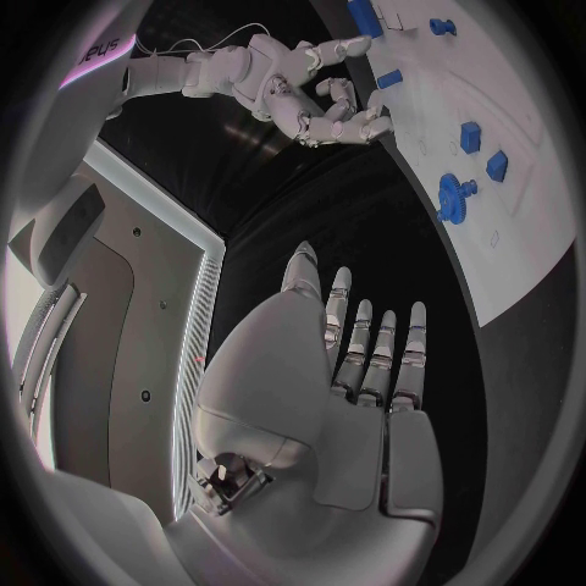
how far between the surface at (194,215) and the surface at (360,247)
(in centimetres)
Best guess: 156.4 centimetres.
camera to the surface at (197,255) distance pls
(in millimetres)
1448 millimetres, roughly.
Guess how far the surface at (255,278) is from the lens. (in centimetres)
Roughly 114.0 centimetres from the viewpoint.
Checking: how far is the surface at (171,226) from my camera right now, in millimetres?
I'd say 1242 millimetres.
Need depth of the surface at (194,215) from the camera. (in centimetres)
Approximately 142.8 centimetres.
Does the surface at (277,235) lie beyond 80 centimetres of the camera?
yes
